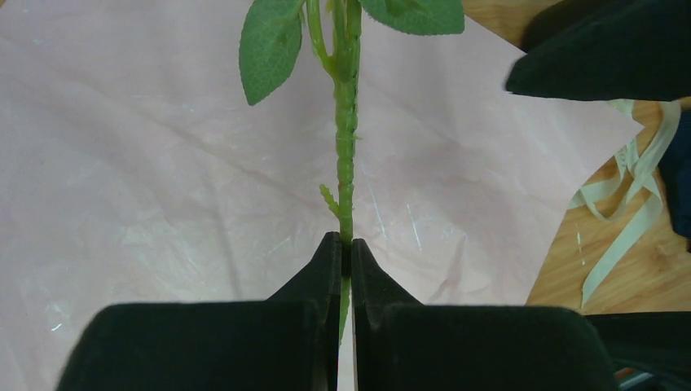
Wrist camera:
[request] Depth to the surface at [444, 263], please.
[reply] 37.6 cm.
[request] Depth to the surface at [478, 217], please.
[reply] 38.4 cm.
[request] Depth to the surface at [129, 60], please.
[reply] 30.1 cm.
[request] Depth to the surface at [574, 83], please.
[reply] 11.7 cm.
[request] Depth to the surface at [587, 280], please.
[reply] 44.7 cm.
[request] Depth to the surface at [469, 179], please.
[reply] 38.7 cm.
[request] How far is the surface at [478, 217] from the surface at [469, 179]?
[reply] 4.3 cm.
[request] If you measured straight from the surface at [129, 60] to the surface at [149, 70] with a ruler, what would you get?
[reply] 1.7 cm.
